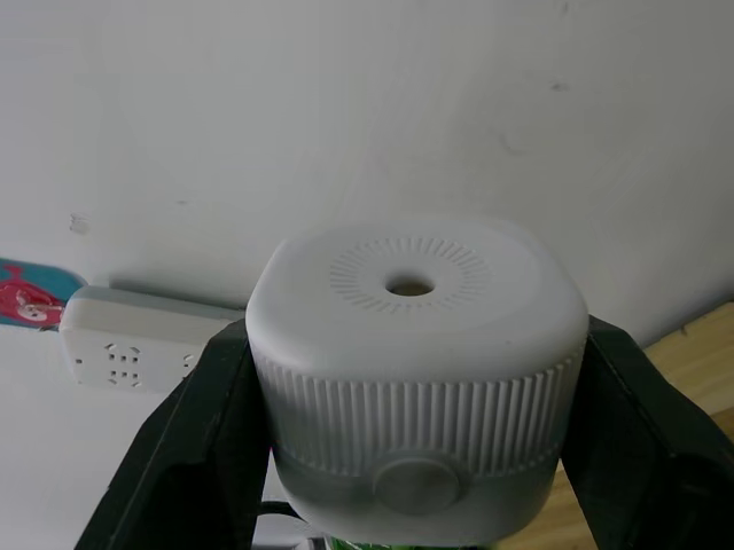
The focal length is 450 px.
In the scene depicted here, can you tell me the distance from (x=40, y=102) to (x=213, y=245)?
94 mm

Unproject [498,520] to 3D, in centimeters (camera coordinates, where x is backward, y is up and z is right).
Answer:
(-7.3, -4.1, 2.2)

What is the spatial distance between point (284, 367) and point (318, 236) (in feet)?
0.121

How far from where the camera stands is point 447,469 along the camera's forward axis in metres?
0.066

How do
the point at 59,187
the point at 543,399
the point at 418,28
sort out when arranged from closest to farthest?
the point at 543,399 < the point at 418,28 < the point at 59,187

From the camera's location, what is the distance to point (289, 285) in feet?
0.255

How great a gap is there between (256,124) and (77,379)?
0.701 feet

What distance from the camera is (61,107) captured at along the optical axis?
0.169 meters

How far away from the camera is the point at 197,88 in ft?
0.541

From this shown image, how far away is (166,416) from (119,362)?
23.8 cm

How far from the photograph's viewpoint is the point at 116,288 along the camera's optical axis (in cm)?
26.0

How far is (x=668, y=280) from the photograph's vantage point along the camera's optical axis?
26.1cm

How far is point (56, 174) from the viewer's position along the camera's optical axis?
19.4 centimetres

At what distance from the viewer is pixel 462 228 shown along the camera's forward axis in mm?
94

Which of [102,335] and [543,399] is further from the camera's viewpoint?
[102,335]

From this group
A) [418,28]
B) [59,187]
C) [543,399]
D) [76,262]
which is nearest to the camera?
[543,399]

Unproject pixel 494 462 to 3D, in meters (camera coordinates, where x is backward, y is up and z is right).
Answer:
(-0.067, -0.028, 0.019)

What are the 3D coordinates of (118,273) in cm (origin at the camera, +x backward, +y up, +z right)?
(-25.0, 0.0, -13.9)

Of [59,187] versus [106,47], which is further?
[59,187]

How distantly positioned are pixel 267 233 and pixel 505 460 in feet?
0.596

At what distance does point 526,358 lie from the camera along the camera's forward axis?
62 millimetres

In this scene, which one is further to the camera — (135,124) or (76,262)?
(76,262)

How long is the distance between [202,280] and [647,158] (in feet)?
0.760
